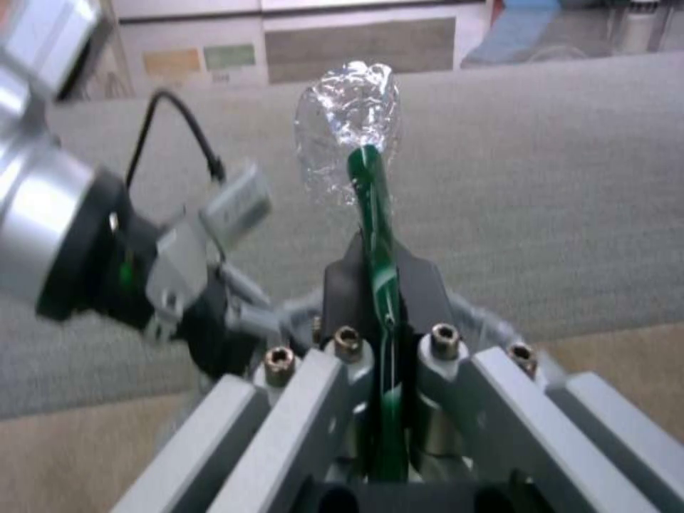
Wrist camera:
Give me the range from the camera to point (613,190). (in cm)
115.2
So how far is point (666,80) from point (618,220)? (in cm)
174.0
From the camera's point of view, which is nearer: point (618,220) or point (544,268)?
point (544,268)
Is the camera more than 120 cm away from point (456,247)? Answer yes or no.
no
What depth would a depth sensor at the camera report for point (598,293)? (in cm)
80.1
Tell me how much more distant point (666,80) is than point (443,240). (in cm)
111.2
